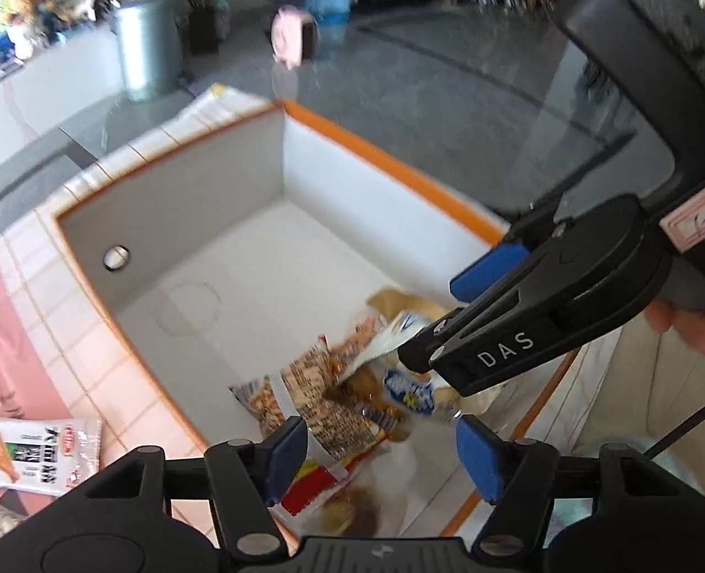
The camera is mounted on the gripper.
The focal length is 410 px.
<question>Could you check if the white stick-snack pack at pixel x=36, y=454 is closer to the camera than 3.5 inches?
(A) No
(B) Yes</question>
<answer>(A) No</answer>
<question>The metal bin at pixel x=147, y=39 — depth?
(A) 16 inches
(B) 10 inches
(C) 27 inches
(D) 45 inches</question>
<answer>(D) 45 inches</answer>
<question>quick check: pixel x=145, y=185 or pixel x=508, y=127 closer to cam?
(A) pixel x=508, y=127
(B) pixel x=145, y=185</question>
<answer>(B) pixel x=145, y=185</answer>
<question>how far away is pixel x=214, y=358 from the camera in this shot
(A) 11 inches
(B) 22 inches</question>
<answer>(A) 11 inches</answer>
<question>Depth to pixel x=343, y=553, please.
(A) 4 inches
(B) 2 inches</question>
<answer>(B) 2 inches</answer>
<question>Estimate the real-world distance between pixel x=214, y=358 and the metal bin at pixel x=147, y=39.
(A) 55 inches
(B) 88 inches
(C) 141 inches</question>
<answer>(A) 55 inches</answer>
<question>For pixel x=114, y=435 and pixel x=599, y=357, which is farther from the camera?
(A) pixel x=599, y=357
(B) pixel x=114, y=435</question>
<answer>(A) pixel x=599, y=357</answer>
